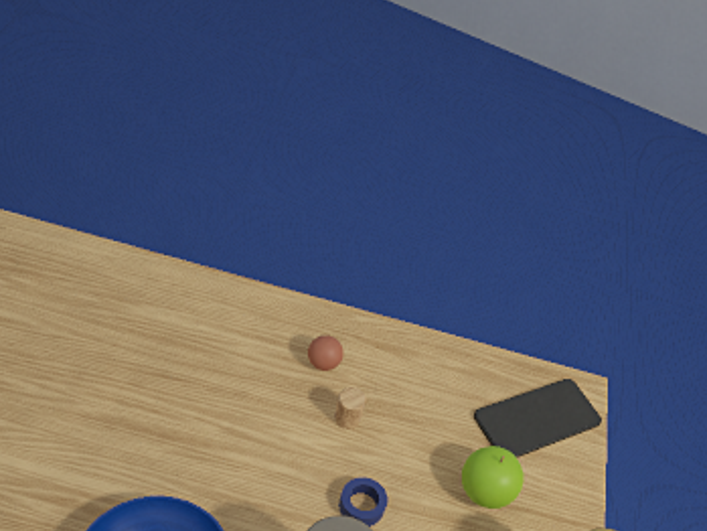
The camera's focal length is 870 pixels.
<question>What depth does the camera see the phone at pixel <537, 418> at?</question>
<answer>~1.04 m</answer>
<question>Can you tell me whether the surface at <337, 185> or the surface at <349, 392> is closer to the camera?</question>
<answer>the surface at <349, 392></answer>
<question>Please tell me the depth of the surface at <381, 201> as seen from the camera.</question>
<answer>~2.70 m</answer>
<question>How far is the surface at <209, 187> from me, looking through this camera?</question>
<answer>~2.62 m</answer>
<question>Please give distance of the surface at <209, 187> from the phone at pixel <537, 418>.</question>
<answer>~1.75 m</answer>
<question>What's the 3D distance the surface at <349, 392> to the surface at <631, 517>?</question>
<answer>~1.34 m</answer>
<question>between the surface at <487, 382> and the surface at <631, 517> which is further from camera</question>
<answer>the surface at <631, 517></answer>
